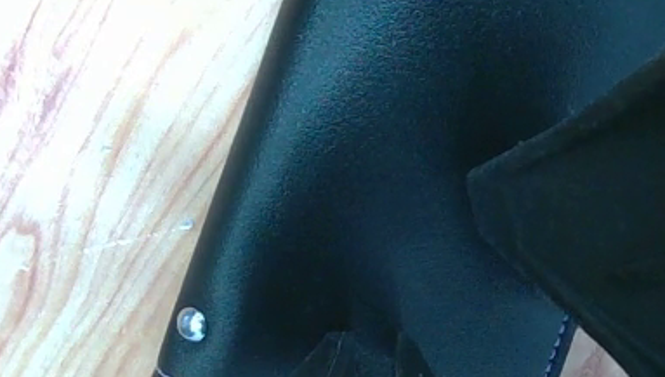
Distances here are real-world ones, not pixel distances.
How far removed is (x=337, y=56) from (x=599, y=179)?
5.6 cm

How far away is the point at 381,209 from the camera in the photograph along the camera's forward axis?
0.15 m

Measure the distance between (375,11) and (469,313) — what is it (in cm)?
6.3

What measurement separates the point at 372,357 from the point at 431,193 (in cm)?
3.7

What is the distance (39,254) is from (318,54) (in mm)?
67

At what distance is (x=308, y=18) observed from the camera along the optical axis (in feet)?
0.46

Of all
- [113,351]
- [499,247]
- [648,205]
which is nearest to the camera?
[648,205]

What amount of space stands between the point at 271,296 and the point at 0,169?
0.06 m

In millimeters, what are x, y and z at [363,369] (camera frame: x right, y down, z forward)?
(7, 38, 154)

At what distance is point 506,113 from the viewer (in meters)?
0.14

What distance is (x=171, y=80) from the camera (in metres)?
0.15

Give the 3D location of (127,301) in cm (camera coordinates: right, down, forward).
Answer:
(-4.1, 2.3, 15.5)

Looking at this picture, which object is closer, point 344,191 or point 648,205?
point 648,205

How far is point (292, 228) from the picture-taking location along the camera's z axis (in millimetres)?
146

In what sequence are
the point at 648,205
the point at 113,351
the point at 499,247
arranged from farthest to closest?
the point at 113,351 → the point at 499,247 → the point at 648,205

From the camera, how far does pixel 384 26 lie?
0.14m

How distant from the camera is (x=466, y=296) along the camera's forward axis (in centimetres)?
15.2

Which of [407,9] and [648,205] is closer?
[648,205]

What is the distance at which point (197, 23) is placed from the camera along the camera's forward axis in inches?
5.76

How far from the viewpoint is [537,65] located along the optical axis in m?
0.14

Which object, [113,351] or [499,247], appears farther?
[113,351]

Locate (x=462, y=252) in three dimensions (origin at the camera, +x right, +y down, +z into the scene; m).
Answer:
(0.027, 0.013, 0.150)

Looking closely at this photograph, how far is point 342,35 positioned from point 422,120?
0.02 meters
